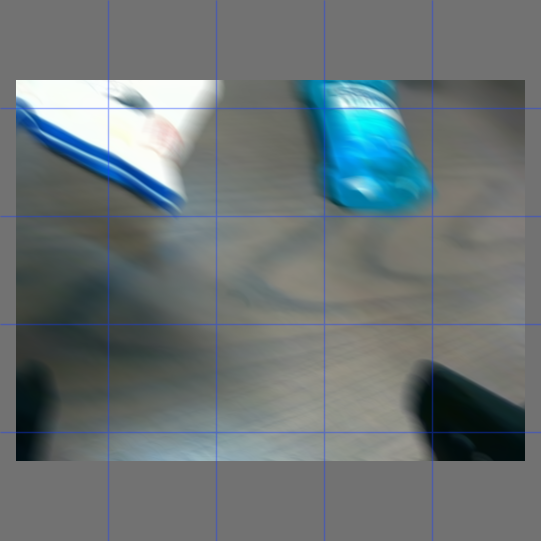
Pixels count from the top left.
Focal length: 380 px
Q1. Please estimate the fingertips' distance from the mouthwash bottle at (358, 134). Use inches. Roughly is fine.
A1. 9 inches

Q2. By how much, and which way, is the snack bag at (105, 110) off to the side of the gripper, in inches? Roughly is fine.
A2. left by 3 inches

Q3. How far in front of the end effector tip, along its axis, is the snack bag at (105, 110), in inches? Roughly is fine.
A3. 6 inches

